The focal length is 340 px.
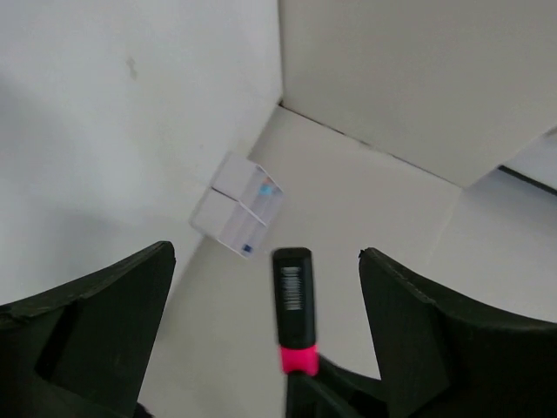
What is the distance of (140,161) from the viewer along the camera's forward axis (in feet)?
1.50

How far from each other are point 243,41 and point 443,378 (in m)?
0.60

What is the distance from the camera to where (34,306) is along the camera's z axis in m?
0.08

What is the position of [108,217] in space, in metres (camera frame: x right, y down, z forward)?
(-0.223, 0.007, 0.446)

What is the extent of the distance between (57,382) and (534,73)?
0.63m

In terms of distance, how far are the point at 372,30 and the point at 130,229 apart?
0.51 m

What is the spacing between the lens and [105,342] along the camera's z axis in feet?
0.30

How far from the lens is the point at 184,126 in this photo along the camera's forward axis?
0.52 metres

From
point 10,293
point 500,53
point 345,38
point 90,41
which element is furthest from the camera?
point 345,38

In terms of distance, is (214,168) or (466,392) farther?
(214,168)

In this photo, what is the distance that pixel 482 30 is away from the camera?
467 mm

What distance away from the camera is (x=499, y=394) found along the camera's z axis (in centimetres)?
5.9

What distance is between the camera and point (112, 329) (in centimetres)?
9.6

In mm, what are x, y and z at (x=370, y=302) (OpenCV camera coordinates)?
(35, 34, 129)

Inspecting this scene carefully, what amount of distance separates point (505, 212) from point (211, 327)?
0.81 metres

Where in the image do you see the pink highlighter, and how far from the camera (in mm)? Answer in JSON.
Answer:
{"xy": [293, 306], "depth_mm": 216}

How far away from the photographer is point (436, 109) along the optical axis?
2.185 feet

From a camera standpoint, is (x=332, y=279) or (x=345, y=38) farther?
(x=332, y=279)
